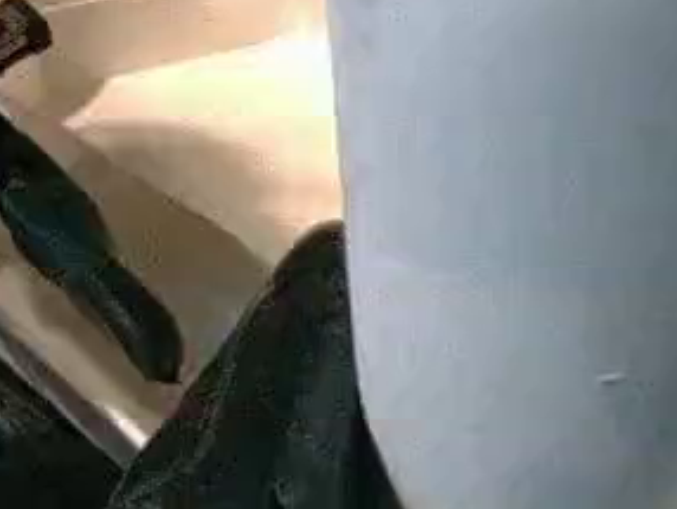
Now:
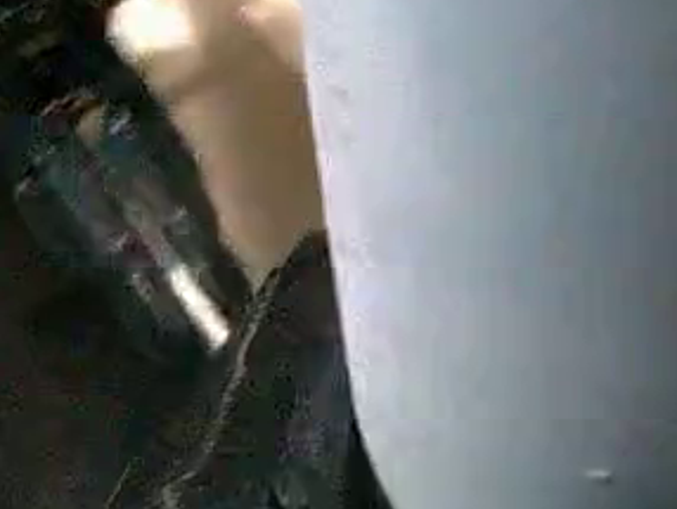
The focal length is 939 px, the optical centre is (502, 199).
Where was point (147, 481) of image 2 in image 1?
on the gripper
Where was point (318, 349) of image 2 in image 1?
on the gripper
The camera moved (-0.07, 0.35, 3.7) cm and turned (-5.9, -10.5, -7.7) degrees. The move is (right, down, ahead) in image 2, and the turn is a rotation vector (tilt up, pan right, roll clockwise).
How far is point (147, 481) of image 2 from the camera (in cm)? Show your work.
In image 1: it moves with the camera, so can't triangulate
Depth ≈ 6.6 cm
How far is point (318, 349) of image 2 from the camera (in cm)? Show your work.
In image 1: it moves with the camera, so can't triangulate
Depth ≈ 7.9 cm
